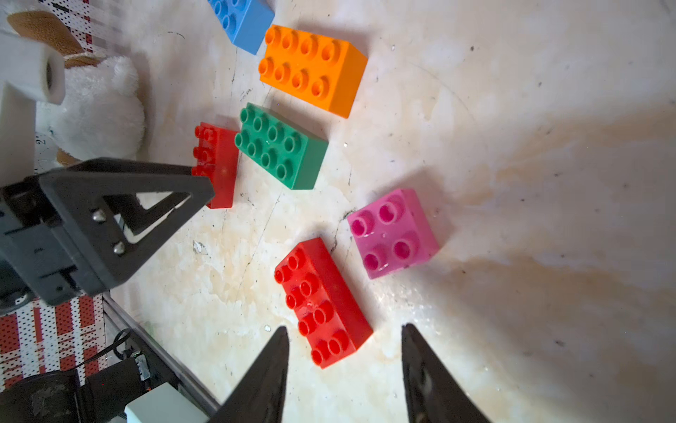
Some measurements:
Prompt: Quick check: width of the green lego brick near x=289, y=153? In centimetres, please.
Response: 3.0 centimetres

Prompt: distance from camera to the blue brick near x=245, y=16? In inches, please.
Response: 6.5 inches

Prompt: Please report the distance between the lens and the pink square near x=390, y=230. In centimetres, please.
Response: 11.0 centimetres

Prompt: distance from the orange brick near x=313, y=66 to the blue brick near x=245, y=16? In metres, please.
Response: 0.080 metres

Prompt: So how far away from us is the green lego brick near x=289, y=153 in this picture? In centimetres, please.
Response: 13.9 centimetres

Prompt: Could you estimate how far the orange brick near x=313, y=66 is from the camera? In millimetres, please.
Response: 132 millimetres

